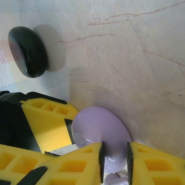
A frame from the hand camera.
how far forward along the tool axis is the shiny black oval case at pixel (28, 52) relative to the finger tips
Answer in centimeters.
Approx. 6.7 cm.
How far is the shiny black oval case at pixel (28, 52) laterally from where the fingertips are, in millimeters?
Left by 77 mm.
